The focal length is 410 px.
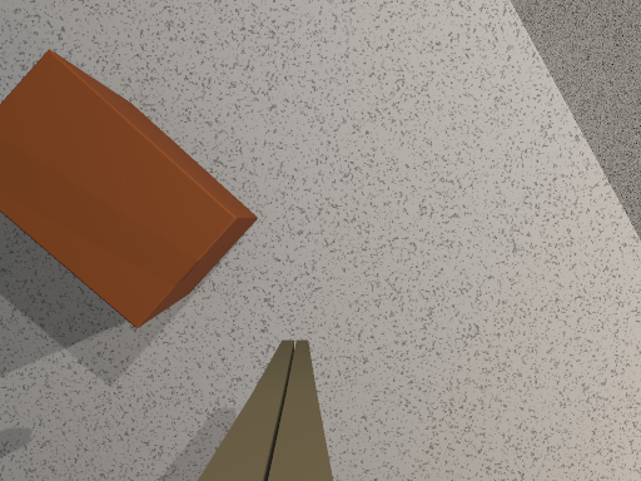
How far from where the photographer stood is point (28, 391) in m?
0.264

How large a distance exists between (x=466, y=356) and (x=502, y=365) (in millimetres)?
25

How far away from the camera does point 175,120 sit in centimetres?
25.8

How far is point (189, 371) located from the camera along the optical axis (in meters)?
0.267

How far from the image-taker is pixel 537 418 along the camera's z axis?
10.94 inches

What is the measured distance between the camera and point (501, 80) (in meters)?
0.264

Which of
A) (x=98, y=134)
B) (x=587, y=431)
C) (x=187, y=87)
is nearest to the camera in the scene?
(x=98, y=134)

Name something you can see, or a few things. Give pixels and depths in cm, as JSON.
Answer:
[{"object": "box", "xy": [110, 192], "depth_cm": 17.7}]

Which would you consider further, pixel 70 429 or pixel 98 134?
pixel 70 429

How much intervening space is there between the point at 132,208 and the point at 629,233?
301 mm

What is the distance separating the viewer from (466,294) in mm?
271

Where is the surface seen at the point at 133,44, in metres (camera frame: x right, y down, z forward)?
(-0.115, -0.121, 0.255)

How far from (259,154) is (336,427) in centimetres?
18.5

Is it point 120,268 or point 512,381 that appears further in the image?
point 512,381

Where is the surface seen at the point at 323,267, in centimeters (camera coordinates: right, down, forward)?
(0.2, 1.7, 26.7)

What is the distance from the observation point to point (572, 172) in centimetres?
26.9

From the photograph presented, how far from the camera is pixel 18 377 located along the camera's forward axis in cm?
26.3

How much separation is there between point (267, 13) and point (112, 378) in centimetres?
25.1
